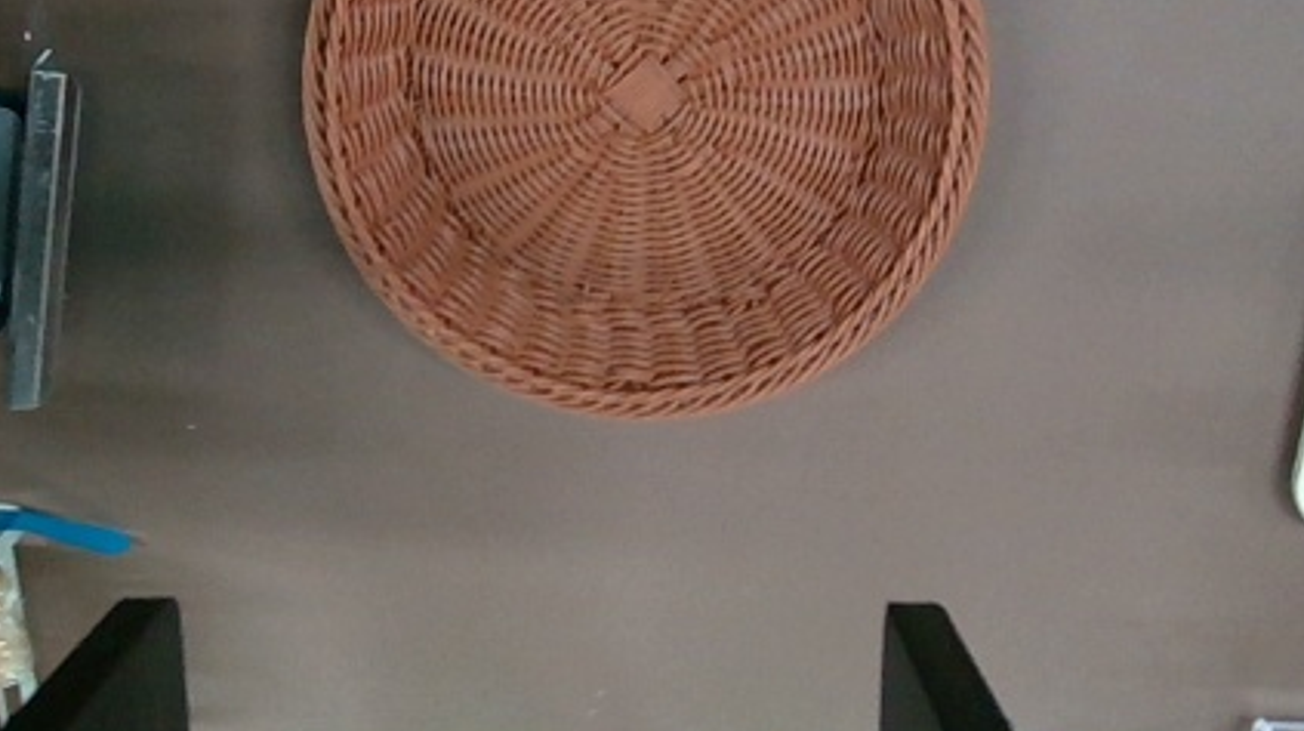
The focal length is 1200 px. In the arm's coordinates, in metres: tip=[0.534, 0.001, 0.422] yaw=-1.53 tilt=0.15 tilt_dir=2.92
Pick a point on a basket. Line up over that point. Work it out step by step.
Basket: pixel (648, 84)
Where the gripper would land: (631, 79)
Offset right in the picture ≈ 0.008 m
Offset up in the picture ≈ -0.002 m
Picture right, in the arm's axes = (cos(yaw), sin(yaw)) = (cos(-1.53), sin(-1.53)) = (0.041, -0.999)
Picture up, in the arm's axes = (-sin(yaw), cos(yaw)) = (0.999, 0.041)
Move = offset right × picture right + offset up × picture up = 0.008 × (0.041, -0.999) + (-0.002) × (0.999, 0.041) = (-0.002, -0.008) m
Goal = tip + move = (0.534, 0.001) + (-0.002, -0.008) = (0.532, -0.007) m
Distance to move = √((-0.002)² + (-0.008)²) = 0.008 m
Lined up already (within 0.02 m)? 0.008 < 0.02, so yes
